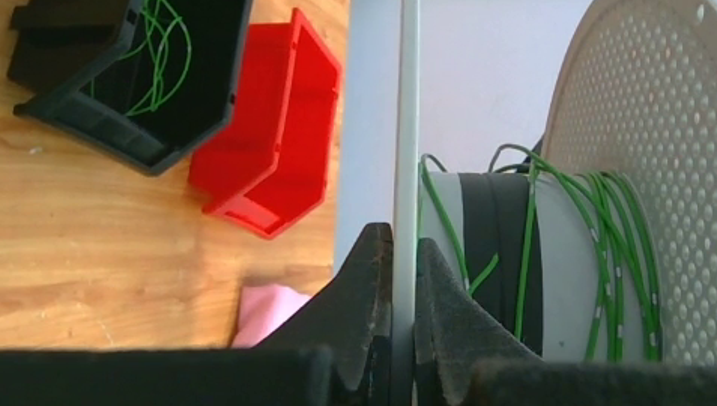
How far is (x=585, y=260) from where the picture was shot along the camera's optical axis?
17.1 cm

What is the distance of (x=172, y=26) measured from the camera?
469 mm

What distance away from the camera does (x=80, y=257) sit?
0.434m

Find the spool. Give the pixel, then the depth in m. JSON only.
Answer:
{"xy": [689, 157], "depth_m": 0.139}

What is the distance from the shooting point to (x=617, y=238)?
166 mm

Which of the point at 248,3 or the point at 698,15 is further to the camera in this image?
the point at 248,3

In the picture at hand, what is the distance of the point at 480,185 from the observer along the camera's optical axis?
18.5cm

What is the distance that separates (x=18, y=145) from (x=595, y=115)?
12.73 inches

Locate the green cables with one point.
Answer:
[599, 230]

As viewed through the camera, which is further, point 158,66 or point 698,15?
point 158,66

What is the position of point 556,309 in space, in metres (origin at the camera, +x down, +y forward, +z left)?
(0.028, 0.169, -0.052)

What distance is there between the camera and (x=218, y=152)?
0.537 m

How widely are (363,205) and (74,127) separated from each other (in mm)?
614

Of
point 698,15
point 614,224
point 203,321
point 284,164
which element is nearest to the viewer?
point 698,15

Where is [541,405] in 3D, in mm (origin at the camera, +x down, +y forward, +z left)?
(10, 33, -9)

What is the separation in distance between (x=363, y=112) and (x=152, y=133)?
0.547 metres

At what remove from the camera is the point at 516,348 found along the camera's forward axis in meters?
0.078

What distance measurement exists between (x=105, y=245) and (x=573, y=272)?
365mm

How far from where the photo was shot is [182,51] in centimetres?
46.3
